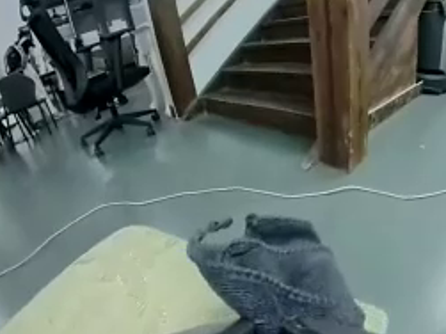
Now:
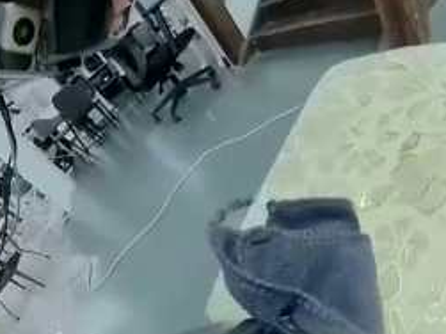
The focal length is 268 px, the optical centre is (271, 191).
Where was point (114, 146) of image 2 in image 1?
[39, 152]
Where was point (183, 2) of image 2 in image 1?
[151, 39]
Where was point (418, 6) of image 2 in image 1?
[357, 123]
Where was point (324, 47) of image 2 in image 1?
[264, 131]
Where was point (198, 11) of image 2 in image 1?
[160, 53]
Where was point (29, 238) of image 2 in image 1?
out of view
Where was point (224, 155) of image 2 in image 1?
[115, 217]
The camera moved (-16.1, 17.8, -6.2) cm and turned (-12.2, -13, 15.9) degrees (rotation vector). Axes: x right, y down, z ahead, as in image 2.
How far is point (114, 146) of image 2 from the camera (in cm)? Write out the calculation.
In image 1: (39, 152)
Lens distortion: too large to triangulate
Estimated depth ≈ 239.5 cm
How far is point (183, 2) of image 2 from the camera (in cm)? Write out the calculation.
In image 1: (151, 39)
Lens distortion: too large to triangulate
Estimated depth ≈ 171.1 cm
